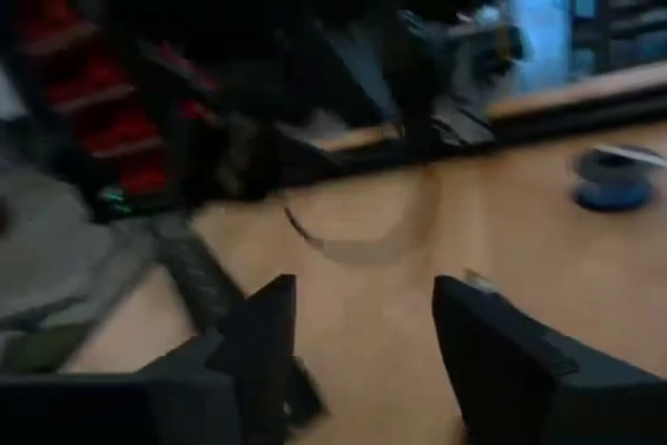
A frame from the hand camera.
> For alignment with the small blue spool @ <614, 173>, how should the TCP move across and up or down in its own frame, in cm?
right: 23.9 centimetres, then down: 2.3 centimetres
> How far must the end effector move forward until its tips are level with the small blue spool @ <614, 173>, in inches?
9.6 inches
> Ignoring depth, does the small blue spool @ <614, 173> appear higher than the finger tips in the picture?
yes
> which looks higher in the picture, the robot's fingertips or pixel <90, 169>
pixel <90, 169>
